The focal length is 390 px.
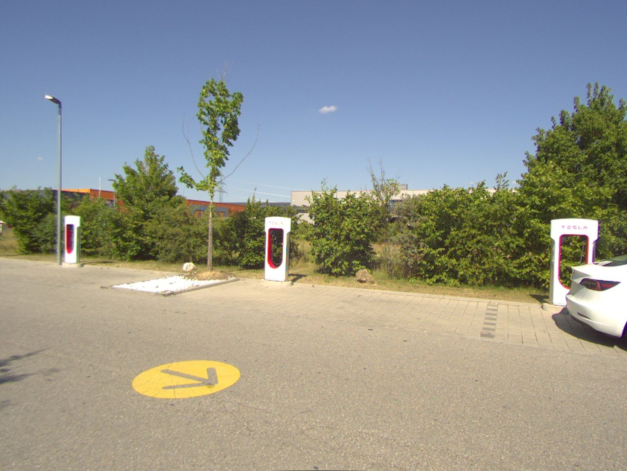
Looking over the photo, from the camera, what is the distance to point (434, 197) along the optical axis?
400 inches

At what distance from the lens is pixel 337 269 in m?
12.5

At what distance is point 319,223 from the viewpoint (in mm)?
12851

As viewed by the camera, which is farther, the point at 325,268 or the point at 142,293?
the point at 325,268

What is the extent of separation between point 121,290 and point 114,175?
1410cm

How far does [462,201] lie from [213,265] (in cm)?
864

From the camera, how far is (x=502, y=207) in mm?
9724

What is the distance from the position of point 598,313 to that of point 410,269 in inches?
264

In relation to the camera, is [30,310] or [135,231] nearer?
[30,310]

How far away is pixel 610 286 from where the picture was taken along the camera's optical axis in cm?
541

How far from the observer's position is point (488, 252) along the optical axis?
10.6 meters

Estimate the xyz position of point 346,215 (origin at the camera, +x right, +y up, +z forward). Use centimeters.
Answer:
(109, 63, 1279)

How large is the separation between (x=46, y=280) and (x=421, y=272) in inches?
414

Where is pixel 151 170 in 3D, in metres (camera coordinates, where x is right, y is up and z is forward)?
(-8.82, 3.37, 21.25)

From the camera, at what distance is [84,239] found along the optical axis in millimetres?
18611

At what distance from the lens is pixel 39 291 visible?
8.97m

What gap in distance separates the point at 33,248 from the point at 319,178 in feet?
66.8

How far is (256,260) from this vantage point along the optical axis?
13780 millimetres

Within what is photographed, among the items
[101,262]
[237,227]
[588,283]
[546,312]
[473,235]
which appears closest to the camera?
[588,283]

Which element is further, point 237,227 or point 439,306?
point 237,227

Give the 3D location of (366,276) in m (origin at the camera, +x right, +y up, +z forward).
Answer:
(1.50, -1.10, 10.74)

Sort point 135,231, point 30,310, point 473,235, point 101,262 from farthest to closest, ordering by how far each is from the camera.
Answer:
point 135,231 > point 101,262 > point 473,235 > point 30,310

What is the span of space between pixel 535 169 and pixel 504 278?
3161mm
